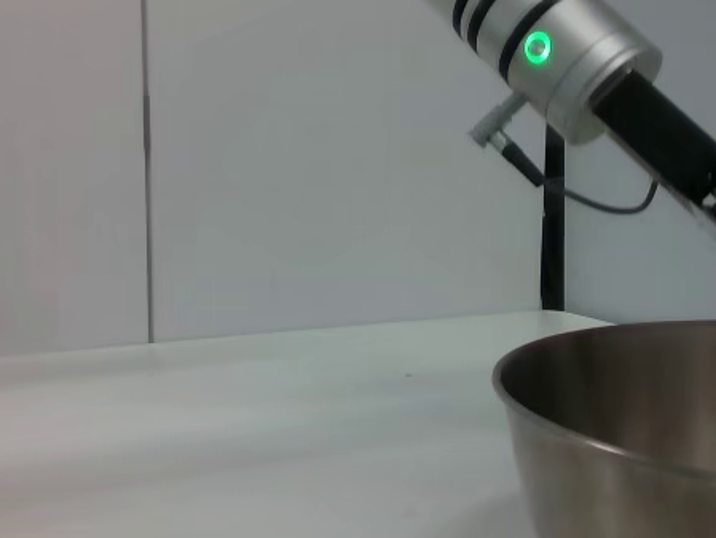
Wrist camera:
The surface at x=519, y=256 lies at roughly 0.99 m from the camera.
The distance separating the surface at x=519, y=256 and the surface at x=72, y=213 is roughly 0.45 m.
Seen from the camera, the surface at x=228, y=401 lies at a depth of 0.65 m.
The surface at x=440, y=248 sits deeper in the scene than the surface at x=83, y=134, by 0.17 m.
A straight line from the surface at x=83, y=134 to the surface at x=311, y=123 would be 0.20 m long.
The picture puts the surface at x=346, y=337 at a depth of 0.86 m.
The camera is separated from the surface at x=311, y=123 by 0.87 m.
